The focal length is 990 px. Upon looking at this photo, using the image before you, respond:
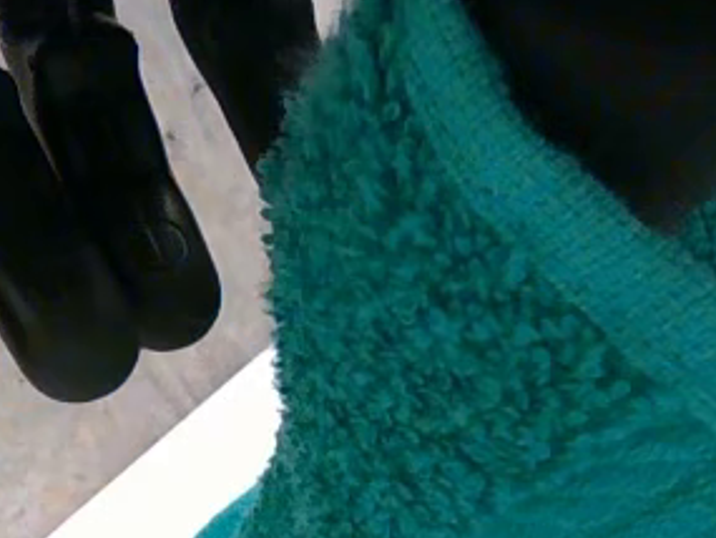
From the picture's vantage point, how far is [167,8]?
670 mm

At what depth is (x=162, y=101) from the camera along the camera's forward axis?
26.10 inches

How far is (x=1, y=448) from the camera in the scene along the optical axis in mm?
581

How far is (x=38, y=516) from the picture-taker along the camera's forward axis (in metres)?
0.588

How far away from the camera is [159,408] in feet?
2.095

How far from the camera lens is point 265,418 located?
54.7 centimetres
